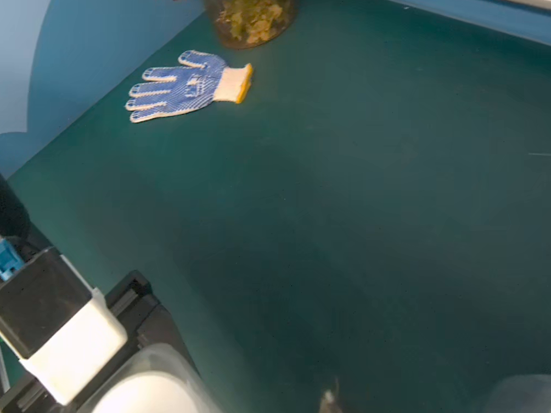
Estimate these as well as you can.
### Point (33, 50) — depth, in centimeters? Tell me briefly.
The camera is separated from point (33, 50) by 54.2cm.

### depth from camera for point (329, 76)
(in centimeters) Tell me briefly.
The z-distance from the camera to point (329, 76) is 55.4cm.

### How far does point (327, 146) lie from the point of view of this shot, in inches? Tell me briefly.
The estimated depth of point (327, 146) from the camera is 19.2in.

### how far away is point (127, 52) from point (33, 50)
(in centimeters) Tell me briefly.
The distance separating point (33, 50) and point (127, 52) is roughly 16.6cm.

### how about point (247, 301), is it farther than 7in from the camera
Yep.

